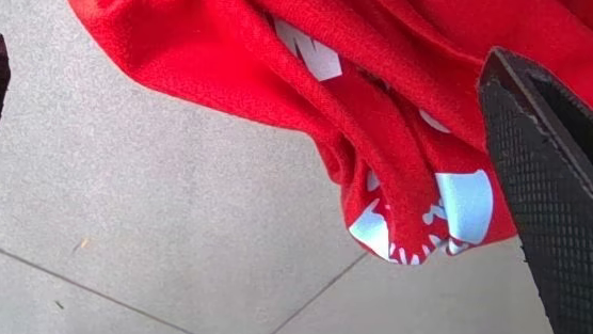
Input: The spot at pixel (187, 153) farther than the spot at pixel (193, 20) by, in centimetres? A rough figure will do.
Output: 54 cm
Input: At what distance from the camera does the spot at pixel (50, 173) appear, in centimetres? A rough figure will do.
Output: 69 cm
Input: does the spot at pixel (6, 209) exceed 50 cm in distance from the camera
Yes or no?
Output: Yes
Input: Let me know the depth of the spot at pixel (446, 47). Use centimetres. A rough figure will do.
Output: 17 cm
Input: The spot at pixel (235, 73) — depth, in centimetres? A rough figure will do.
Output: 17 cm
Input: need distance the spot at pixel (50, 173) to the spot at pixel (6, 209)
Use centimetres. A rough figure will do.
Output: 7 cm
Input: So is the spot at pixel (70, 265) further from the camera than 200 cm, would you say? Yes or no?
Output: No
